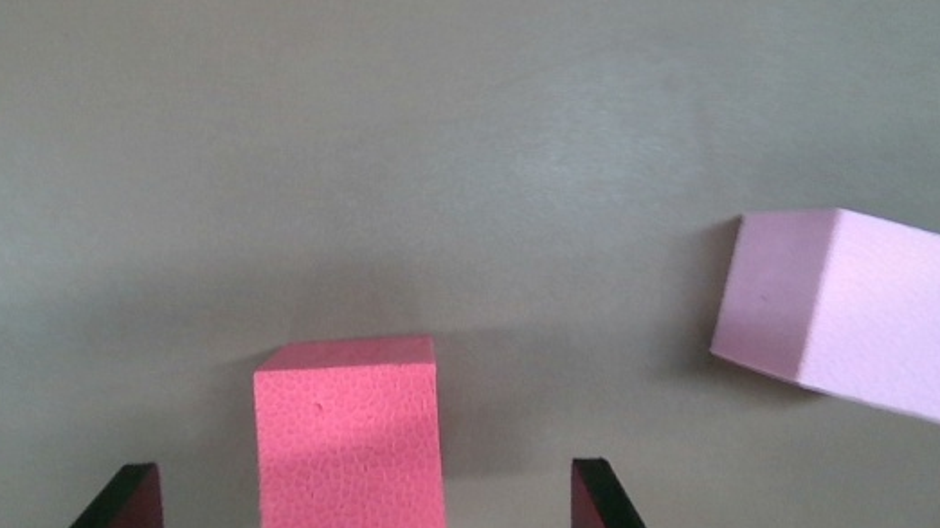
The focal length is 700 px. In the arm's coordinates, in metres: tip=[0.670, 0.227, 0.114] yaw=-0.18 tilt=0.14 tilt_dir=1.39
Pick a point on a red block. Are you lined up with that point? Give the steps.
Red block: pixel (346, 409)
Going straight down, the gripper lands at: (378, 409)
Error right in the image ~ -0.010 m
Error up in the image ~ 0.000 m
Image right, in the arm's axes = (cos(yaw), sin(yaw)) = (cos(-0.18), sin(-0.18)) = (0.984, -0.179)
Image up, in the arm's axes = (-sin(yaw), cos(yaw)) = (0.179, 0.984)
Move = error right * image right + error up * image up = -0.010 * (0.984, -0.179) + 0.000 * (0.179, 0.984) = (-0.010, 0.002) m
Target = tip + move = (0.670, 0.227) + (-0.010, 0.002) = (0.660, 0.229) m
Distance to move = sqrt((-0.010)**2 + 0.002**2) = 0.010 m
Lined up (within 0.02 m)? 0.010 < 0.02, so yes
